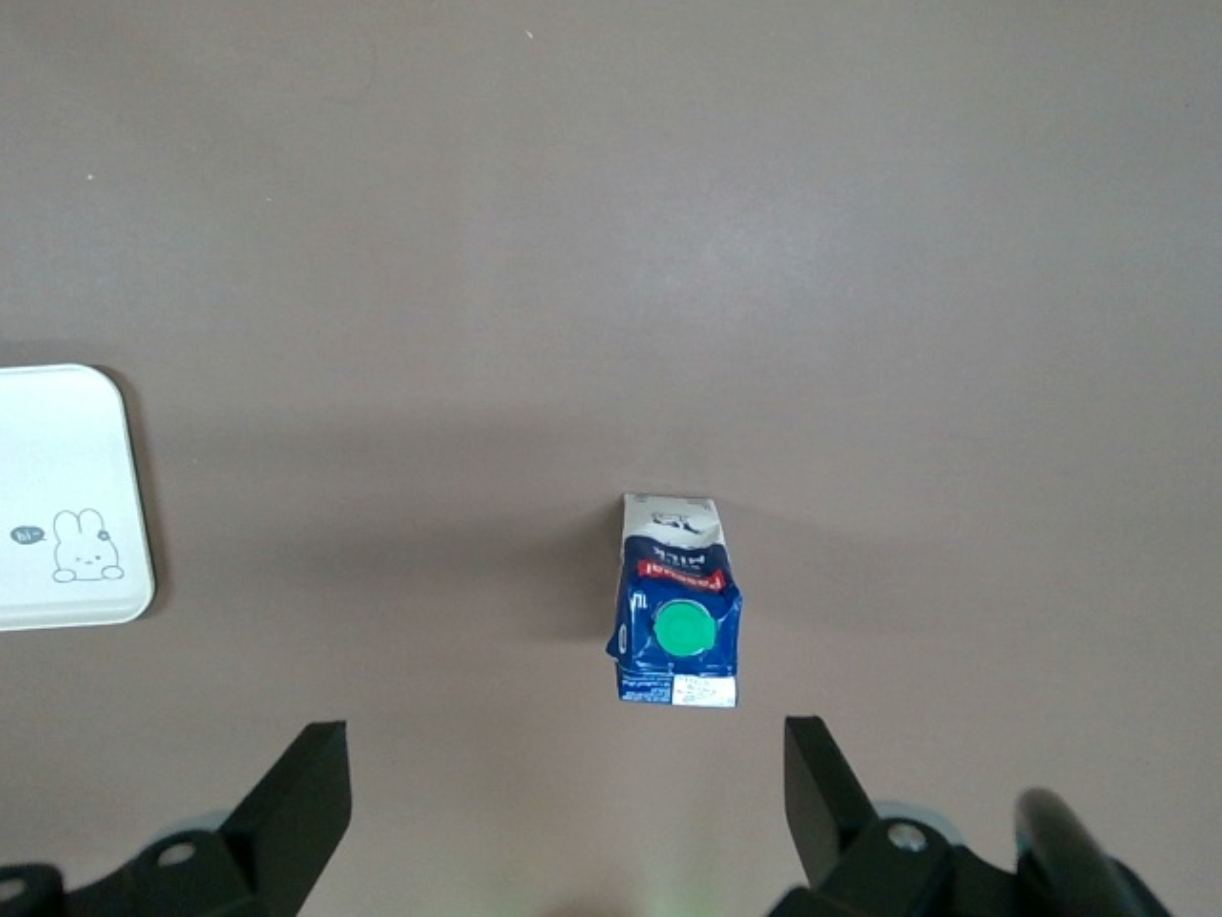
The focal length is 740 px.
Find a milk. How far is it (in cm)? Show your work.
Location: (676, 627)
Endpoints: (618, 597), (740, 604)
Apparent size = √((740 - 618)² + (604 - 597)²) = 122 px
Real size ≈ 7.3 cm
Distance from the camera = focal length · real size / apparent size = 740 · 7.3 / 122 = 44.3 cm
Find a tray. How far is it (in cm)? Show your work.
Location: (67, 501)
Endpoints: (78, 365), (78, 625)
Apparent size = 625 - 365 = 260 px
Real size ≈ 22.4 cm
Distance from the camera = focal length · real size / apparent size = 740 · 22.4 / 260 = 63.8 cm
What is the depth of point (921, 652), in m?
0.65
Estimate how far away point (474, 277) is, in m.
0.59
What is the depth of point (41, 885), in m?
0.10
